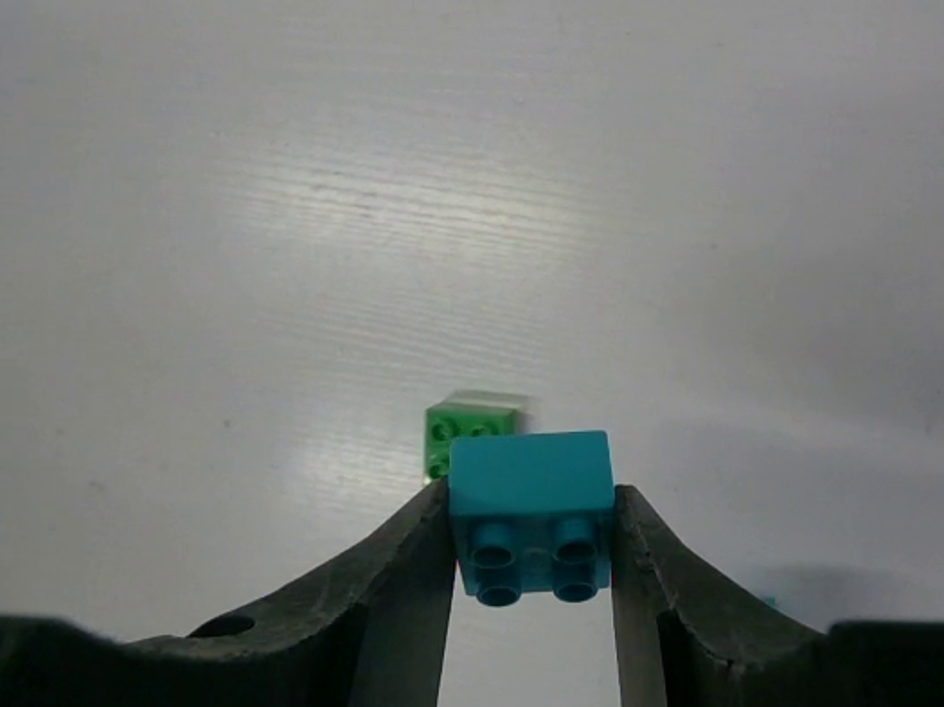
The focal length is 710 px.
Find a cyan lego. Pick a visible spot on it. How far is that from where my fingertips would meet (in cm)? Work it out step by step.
Where the fingertips would meet: at (533, 499), depth ≈ 14.9 cm
Cyan lego: at (531, 497), depth ≈ 13.7 cm
Forward = object depth - fingertip depth = 13.7 - 14.9 = -1.2 cm
Right of the fingertips ≈ 0.0 cm
Down from the fingertips ≈ -0.2 cm
Total distance = √(forward² + right² + down²) = √((-1.2)² + 0.0² + (-0.2)²) = 1.2 cm
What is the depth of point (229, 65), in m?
0.28
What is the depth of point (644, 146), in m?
0.26
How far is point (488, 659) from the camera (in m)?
0.30
